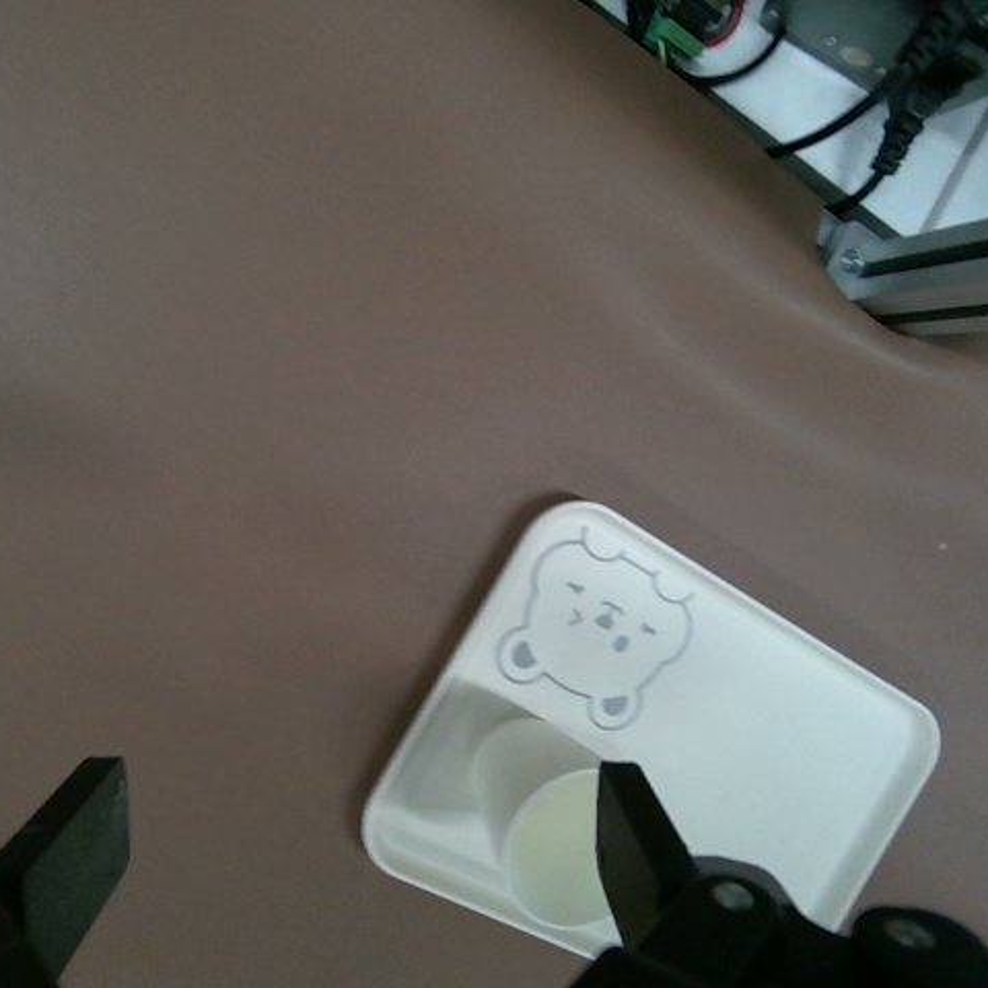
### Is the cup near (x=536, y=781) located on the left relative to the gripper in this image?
No

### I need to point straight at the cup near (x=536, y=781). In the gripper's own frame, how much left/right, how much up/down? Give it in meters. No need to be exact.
right: 0.06, down: 0.08

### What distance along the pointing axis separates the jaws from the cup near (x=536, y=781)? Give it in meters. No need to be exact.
0.18

